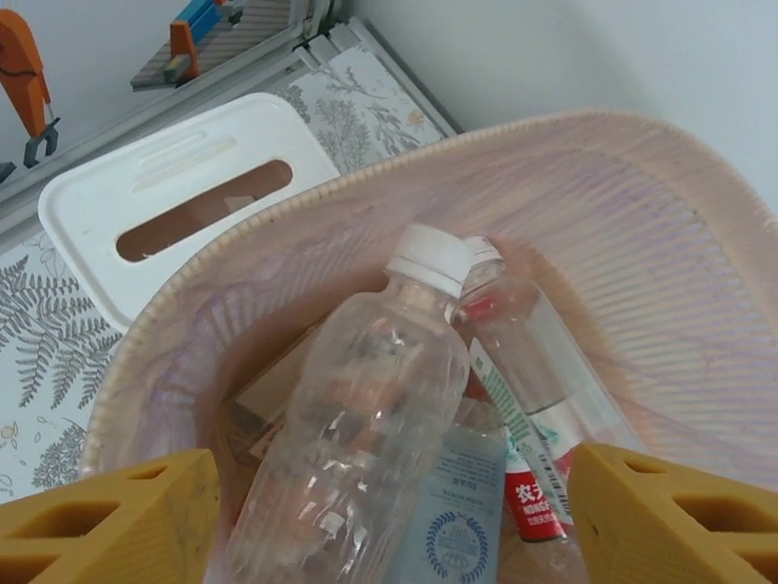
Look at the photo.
Input: If the red-labelled bottle at pixel x=541, y=402 must leave the photo by the nearest side, which way does it travel, left or right?
Output: right
Input: To hide the part of the bin at pixel x=633, y=207, which half of the photo should you cover, the left or right?
Output: right
Input: If I flick the bin at pixel x=633, y=207 sideways toward whichever left-or-right border of the image is closest, does it go right or left?
Output: right
